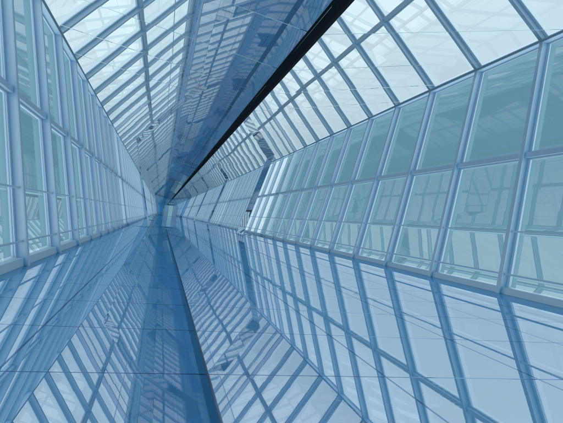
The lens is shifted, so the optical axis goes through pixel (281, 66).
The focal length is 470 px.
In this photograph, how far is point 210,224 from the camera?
41842 mm

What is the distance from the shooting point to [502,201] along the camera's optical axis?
41.1 m

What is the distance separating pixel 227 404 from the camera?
6.77ft

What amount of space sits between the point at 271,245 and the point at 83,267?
10096 mm

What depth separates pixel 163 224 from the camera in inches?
1151

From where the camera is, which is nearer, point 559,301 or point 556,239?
point 559,301

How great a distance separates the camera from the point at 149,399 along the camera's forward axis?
2.04 m

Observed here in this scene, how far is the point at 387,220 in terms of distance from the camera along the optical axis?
3327 cm

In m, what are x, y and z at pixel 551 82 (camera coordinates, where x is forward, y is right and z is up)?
(48.24, 27.95, -1.67)

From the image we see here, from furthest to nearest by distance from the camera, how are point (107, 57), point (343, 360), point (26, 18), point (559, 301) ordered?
point (26, 18) > point (107, 57) > point (559, 301) > point (343, 360)

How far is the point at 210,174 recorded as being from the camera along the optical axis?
36.5m

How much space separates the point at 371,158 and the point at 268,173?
13052 mm

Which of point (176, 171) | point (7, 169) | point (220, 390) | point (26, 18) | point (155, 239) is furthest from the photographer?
point (7, 169)

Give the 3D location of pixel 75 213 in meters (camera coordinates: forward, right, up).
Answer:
(9.75, -4.31, -3.08)

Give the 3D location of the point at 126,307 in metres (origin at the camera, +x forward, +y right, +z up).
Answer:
(3.91, -1.30, -2.02)

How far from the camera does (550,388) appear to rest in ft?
8.82

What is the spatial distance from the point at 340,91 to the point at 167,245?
5.76 metres

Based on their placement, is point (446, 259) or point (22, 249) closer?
point (22, 249)

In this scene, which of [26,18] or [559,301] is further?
[26,18]

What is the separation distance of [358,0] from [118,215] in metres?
16.6

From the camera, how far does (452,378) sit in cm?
271

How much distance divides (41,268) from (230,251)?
6.02 metres

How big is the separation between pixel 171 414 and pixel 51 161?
7.12m
